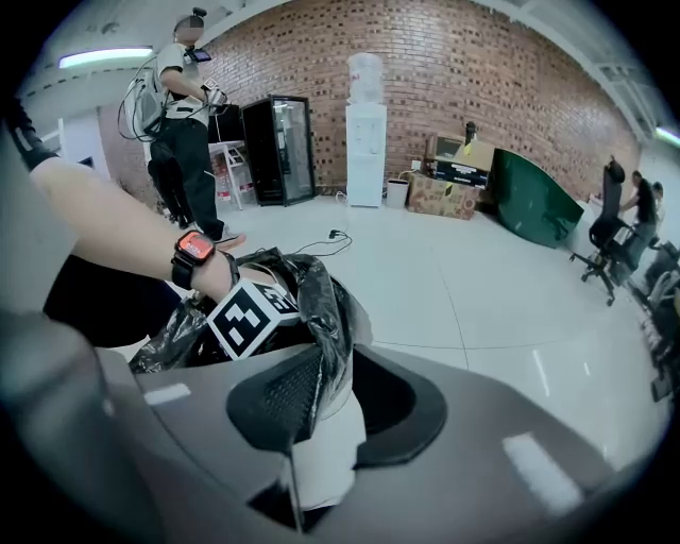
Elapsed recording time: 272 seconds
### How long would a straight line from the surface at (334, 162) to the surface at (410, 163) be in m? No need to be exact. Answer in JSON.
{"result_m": 0.8}

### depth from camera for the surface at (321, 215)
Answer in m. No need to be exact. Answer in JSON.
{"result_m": 1.3}

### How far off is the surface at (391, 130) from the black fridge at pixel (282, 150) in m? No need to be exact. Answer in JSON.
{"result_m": 1.1}

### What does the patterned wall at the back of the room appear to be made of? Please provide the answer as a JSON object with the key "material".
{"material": "brick"}

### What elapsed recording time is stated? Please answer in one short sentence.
The stated elapsed recording time is 272 seconds.

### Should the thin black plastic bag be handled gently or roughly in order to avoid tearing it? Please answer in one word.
Gently

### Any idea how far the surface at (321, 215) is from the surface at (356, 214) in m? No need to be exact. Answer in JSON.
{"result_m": 0.3}

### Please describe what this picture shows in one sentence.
A wide-angle view shows an arm wearing a watch reaching into a black plastic bag near a gripper, in a bright room with a water dispenser, a glass-doored cabinet, cardboard boxes and several people.

